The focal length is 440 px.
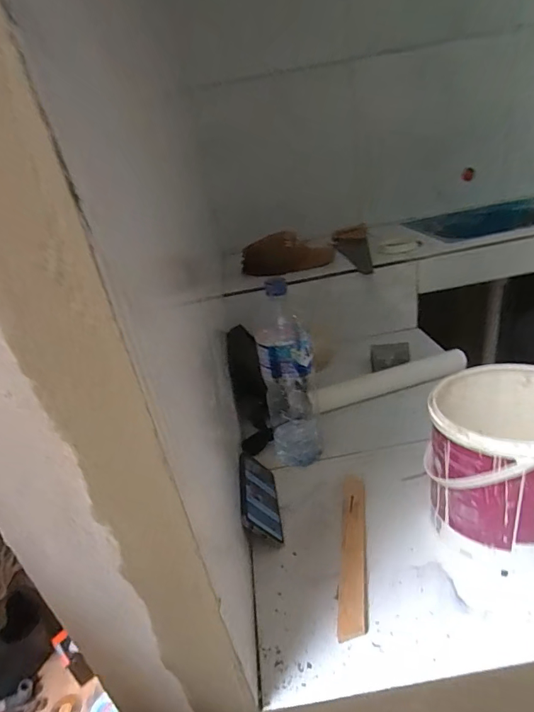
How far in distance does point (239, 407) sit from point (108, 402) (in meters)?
0.642

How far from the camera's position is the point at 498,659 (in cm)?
40.9

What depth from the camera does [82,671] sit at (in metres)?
1.123

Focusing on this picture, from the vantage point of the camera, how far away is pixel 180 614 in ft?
1.080

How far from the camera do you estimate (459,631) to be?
0.444 meters

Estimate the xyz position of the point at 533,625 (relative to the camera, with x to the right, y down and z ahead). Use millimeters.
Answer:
(285, 290, 435)

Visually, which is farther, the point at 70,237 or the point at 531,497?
the point at 531,497

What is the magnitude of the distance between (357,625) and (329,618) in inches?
1.54

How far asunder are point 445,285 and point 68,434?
1152mm

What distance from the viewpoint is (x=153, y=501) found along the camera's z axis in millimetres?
282

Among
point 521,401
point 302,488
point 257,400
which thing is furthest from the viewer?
point 257,400

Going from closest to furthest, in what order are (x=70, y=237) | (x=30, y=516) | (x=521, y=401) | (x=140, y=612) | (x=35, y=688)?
(x=70, y=237)
(x=30, y=516)
(x=140, y=612)
(x=521, y=401)
(x=35, y=688)

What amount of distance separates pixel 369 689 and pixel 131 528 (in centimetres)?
31.2

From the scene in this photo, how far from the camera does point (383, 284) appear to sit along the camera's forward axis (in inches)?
47.37

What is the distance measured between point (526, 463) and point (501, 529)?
103mm

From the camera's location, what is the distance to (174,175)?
5.207 feet

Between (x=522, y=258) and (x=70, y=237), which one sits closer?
(x=70, y=237)

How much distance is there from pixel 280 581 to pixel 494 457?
30.1 centimetres

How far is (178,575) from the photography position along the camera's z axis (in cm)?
31.1

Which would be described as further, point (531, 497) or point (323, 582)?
point (323, 582)

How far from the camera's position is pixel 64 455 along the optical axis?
0.879ft

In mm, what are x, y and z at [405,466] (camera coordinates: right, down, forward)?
(227, 185, 698)

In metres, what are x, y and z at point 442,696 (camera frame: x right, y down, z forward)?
(0.184, 0.357, 0.416)
